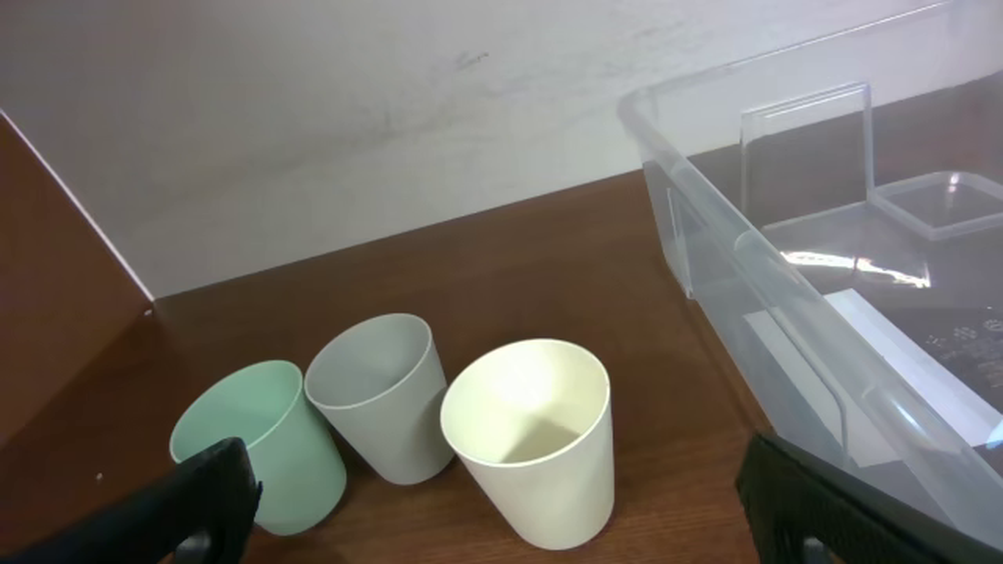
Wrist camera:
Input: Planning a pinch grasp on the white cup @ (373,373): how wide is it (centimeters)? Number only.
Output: 6.7
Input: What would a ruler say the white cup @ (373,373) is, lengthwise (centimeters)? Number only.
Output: 10.1
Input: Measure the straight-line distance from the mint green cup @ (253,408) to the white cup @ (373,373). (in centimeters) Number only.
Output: 7.9
